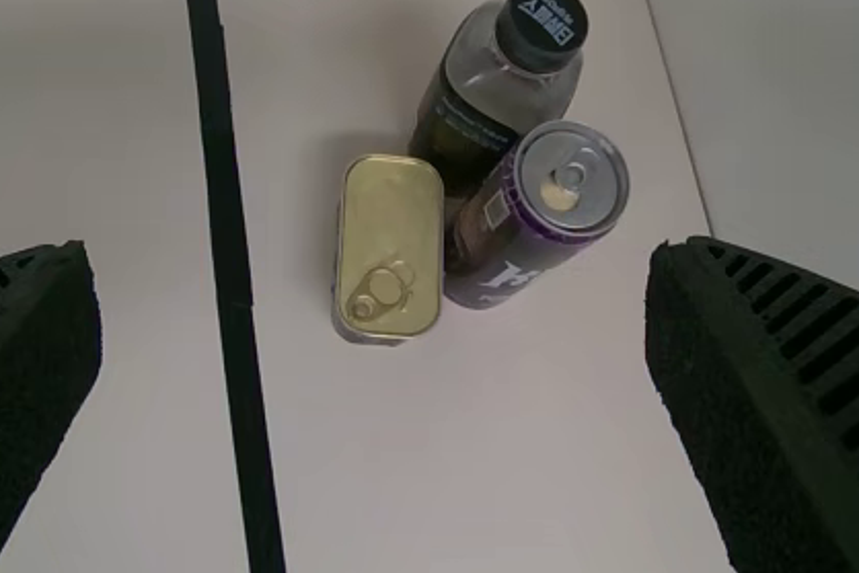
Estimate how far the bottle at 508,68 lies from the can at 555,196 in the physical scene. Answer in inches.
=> That's roughly 2.6 in.
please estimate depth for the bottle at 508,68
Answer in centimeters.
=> About 37.6 cm from the camera.
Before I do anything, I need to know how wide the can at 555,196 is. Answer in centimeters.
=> About 5.2 cm, judging by the image.
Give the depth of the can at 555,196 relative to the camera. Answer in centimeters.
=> 35.2 cm or so.
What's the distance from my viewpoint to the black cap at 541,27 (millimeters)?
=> I'd say 359 mm.
